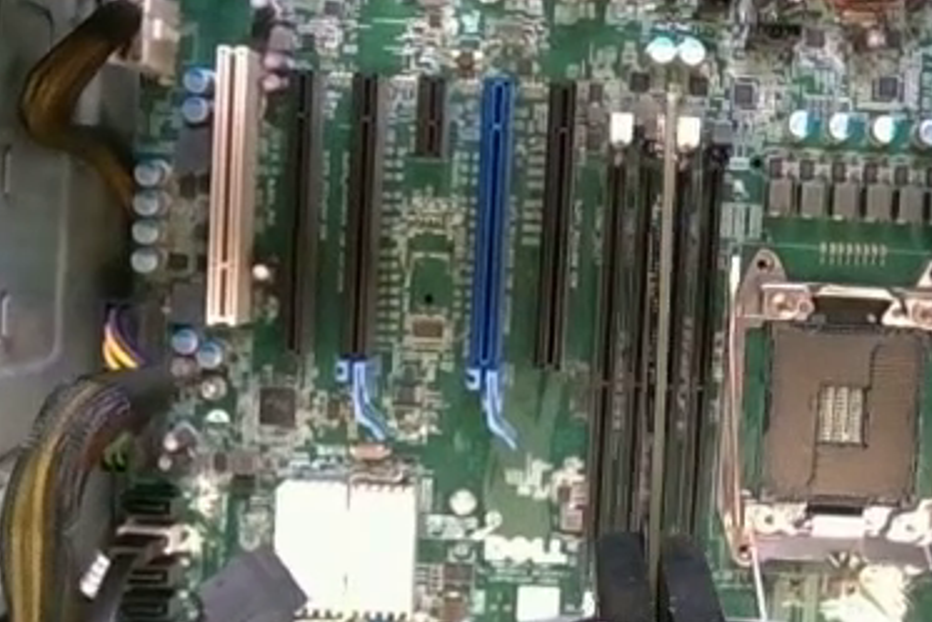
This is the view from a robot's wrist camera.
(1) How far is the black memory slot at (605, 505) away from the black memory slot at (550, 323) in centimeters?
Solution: The distance is about 6.2 cm.
